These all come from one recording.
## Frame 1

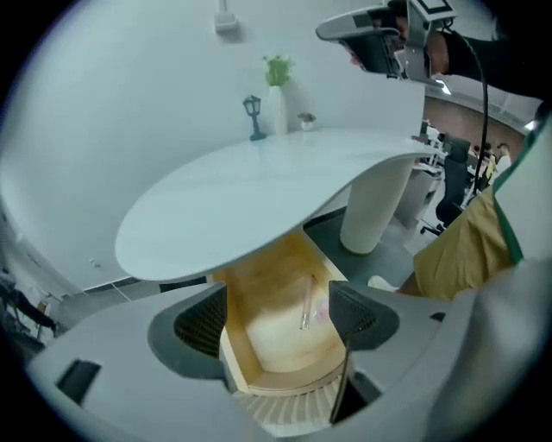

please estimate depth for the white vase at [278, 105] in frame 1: The camera is separated from the white vase at [278, 105] in frame 1 by 44.0 centimeters.
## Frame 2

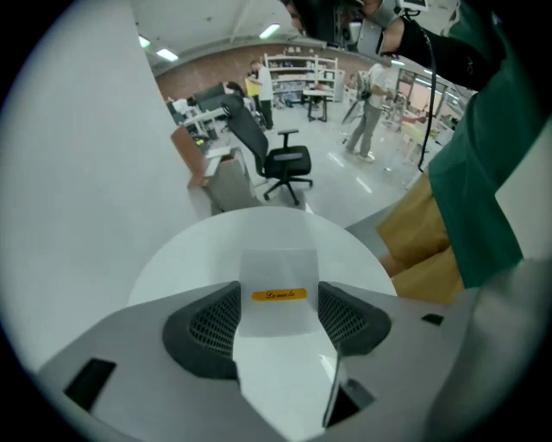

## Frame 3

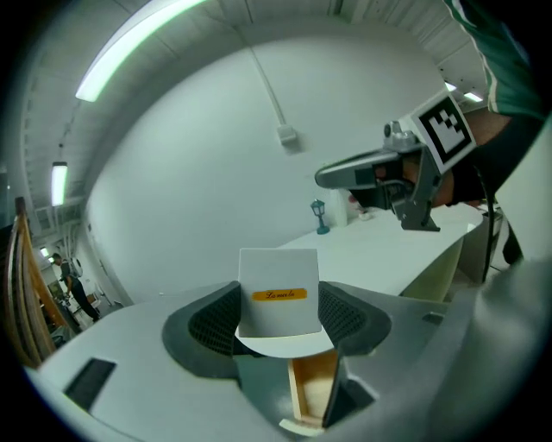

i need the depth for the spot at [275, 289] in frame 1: The spot at [275, 289] in frame 1 is at a depth of 28.7 centimeters.
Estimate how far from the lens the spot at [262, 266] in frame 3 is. The spot at [262, 266] in frame 3 lies at roughly 9.6 centimeters from the camera.
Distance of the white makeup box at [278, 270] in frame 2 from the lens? Relative to the camera, the white makeup box at [278, 270] in frame 2 sits at a depth of 9.5 centimeters.
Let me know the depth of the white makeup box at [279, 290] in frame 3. The distance from the camera to the white makeup box at [279, 290] in frame 3 is 9.2 centimeters.
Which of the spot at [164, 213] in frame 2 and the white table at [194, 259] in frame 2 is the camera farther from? For the spot at [164, 213] in frame 2 versus the white table at [194, 259] in frame 2, the deeper object is the spot at [164, 213] in frame 2.
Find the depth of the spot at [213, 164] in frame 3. The camera depth at the spot at [213, 164] in frame 3 is 72.4 centimeters.
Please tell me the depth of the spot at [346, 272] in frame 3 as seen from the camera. Relative to the camera, the spot at [346, 272] in frame 3 sits at a depth of 35.9 centimeters.
